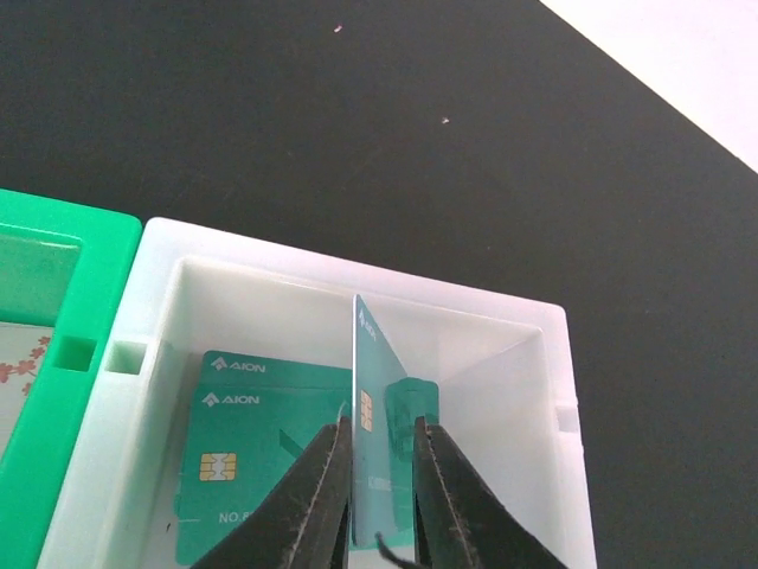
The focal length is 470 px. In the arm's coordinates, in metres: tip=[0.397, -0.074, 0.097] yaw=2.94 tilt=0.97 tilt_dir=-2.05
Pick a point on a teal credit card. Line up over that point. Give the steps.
Teal credit card: pixel (258, 408)
Spot straight below the gripper: (376, 451)
Error right in the image ~ -0.018 m
Error up in the image ~ 0.022 m
Image right, in the arm's axes = (cos(yaw), sin(yaw)) = (cos(2.94), sin(2.94)) = (-0.980, 0.200)
Image up, in the arm's axes = (-sin(yaw), cos(yaw)) = (-0.200, -0.980)
Move = error right * image right + error up * image up = -0.018 * (-0.980, 0.200) + 0.022 * (-0.200, -0.980) = (0.013, -0.025) m
New position = tip + move = (0.397, -0.074) + (0.013, -0.025) = (0.410, -0.099) m
Length of the move = sqrt(0.013**2 + (-0.025)**2) = 0.028 m
Already lined up (within 0.02 m)? 0.028 >= 0.02, so no
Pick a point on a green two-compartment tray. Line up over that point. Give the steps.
Green two-compartment tray: pixel (66, 254)
Spot straight below the gripper: (376, 451)
Error right in the image ~ -0.072 m
Error up in the image ~ 0.041 m
Image right, in the arm's axes = (cos(yaw), sin(yaw)) = (cos(2.94), sin(2.94)) = (-0.980, 0.200)
Image up, in the arm's axes = (-sin(yaw), cos(yaw)) = (-0.200, -0.980)
Move = error right * image right + error up * image up = -0.072 * (-0.980, 0.200) + 0.041 * (-0.200, -0.980) = (0.062, -0.055) m
New position = tip + move = (0.397, -0.074) + (0.062, -0.055) = (0.459, -0.129) m
Length of the move = sqrt(0.062**2 + (-0.055)**2) = 0.083 m
Already lined up (within 0.02 m)? 0.083 >= 0.02, so no
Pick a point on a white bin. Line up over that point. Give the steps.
White bin: pixel (206, 289)
Spot straight below the gripper: (376, 451)
Error right in the image ~ -0.040 m
Error up in the image ~ 0.042 m
Image right, in the arm's axes = (cos(yaw), sin(yaw)) = (cos(2.94), sin(2.94)) = (-0.980, 0.200)
Image up, in the arm's axes = (-sin(yaw), cos(yaw)) = (-0.200, -0.980)
Move = error right * image right + error up * image up = -0.040 * (-0.980, 0.200) + 0.042 * (-0.200, -0.980) = (0.031, -0.049) m
New position = tip + move = (0.397, -0.074) + (0.031, -0.049) = (0.428, -0.123) m
Length of the move = sqrt(0.031**2 + (-0.049)**2) = 0.058 m
Already lined up (within 0.02 m)? 0.058 >= 0.02, so no
